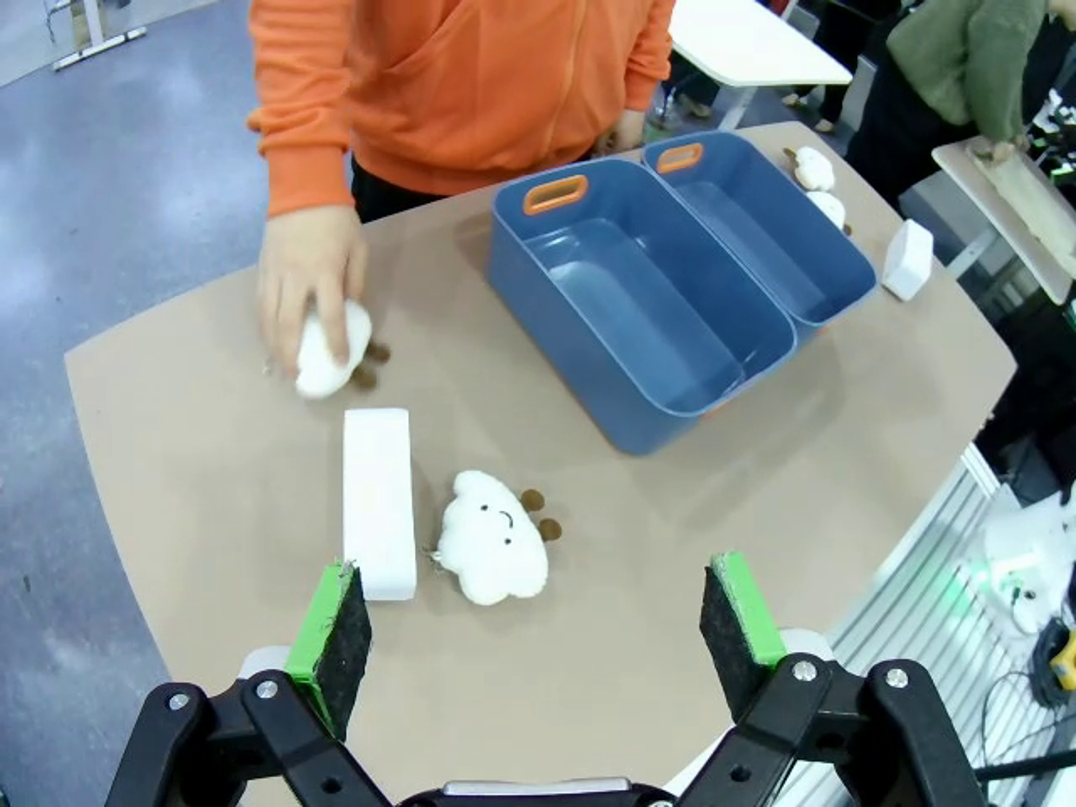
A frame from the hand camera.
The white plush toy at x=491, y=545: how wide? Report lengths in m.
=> 0.092 m
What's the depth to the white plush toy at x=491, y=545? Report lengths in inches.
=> 17.2 in
